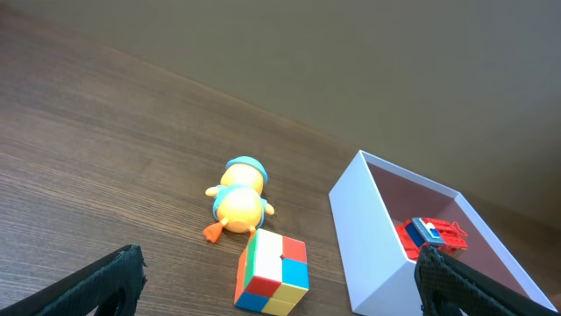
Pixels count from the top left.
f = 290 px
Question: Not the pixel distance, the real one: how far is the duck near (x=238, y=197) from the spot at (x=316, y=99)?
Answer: 37.1 cm

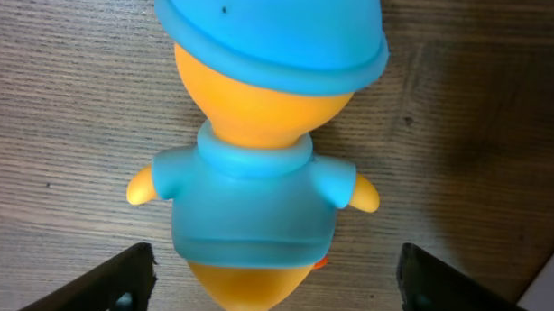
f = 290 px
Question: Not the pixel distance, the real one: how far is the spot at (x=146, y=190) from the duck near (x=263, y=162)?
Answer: 3.9 cm

